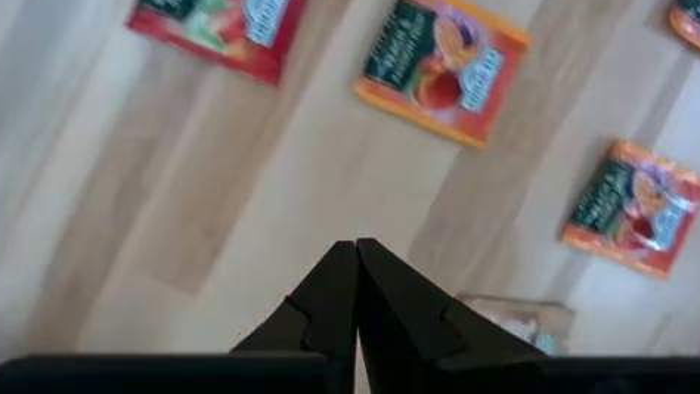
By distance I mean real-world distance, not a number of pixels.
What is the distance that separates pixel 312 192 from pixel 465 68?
0.102m

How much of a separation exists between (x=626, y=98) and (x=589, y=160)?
40mm

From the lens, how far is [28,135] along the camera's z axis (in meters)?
0.210

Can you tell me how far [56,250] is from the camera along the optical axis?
8.76 inches

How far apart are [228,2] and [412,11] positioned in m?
0.091

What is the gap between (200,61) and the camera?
0.221m

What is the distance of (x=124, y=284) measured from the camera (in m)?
0.233

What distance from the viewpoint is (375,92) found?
24.2 centimetres

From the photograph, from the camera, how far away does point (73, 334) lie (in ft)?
0.761

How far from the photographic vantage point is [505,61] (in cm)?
25.4

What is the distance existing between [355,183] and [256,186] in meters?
0.051

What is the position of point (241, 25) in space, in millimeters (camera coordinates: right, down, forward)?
(-51, -80, 218)

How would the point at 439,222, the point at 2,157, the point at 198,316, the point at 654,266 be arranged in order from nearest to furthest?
the point at 2,157 → the point at 198,316 → the point at 439,222 → the point at 654,266

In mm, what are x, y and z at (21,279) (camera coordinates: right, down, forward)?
(-160, 40, 221)

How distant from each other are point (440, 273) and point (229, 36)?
6.63 inches

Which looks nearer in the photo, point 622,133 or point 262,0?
point 262,0

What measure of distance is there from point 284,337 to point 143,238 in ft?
0.630

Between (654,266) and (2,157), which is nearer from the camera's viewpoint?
(2,157)

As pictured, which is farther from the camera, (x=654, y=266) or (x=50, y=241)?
(x=654, y=266)

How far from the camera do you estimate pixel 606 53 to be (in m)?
0.271

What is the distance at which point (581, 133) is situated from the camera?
0.909ft

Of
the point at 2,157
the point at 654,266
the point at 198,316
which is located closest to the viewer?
the point at 2,157

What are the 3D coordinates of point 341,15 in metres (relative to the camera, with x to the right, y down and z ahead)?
(-0.004, -0.090, 0.233)
